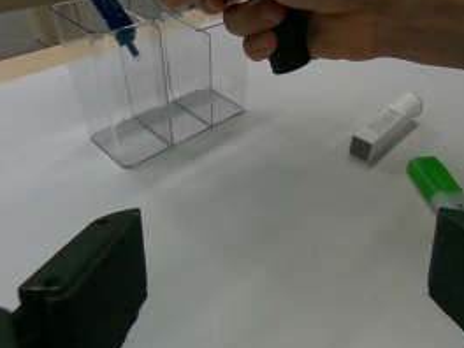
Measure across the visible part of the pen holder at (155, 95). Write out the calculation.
Physical size ≈ 12.4 cm
Edges: (77, 90), (238, 39)
Size in the image = sqrt((238 - 77)^2 + (90 - 39)^2) = 169 px
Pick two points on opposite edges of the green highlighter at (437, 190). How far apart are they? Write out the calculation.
Physical size ≈ 2.4 cm
Edges: (426, 199), (453, 180)
Size in the image = sqrt((453 - 426)^2 + (199 - 180)^2) = 33 px
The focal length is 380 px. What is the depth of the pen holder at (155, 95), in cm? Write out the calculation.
Distance from the camera = focal length * physical size / size in the image = 380 * 12.4 / 169 = 27.9 cm
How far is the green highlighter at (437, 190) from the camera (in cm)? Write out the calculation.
Distance from the camera = focal length * physical size / size in the image = 380 * 2.4 / 33 = 27.6 cm
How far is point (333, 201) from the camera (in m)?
0.28
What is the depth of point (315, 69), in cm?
42.1
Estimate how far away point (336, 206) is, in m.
0.27
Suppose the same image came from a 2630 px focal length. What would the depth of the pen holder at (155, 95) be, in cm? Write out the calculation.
Distance from the camera = focal length * physical size / size in the image = 2630 * 12.4 / 169 = 193.0 cm
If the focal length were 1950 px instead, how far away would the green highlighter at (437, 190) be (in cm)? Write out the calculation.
Distance from the camera = focal length * physical size / size in the image = 1950 * 2.4 / 33 = 141.8 cm
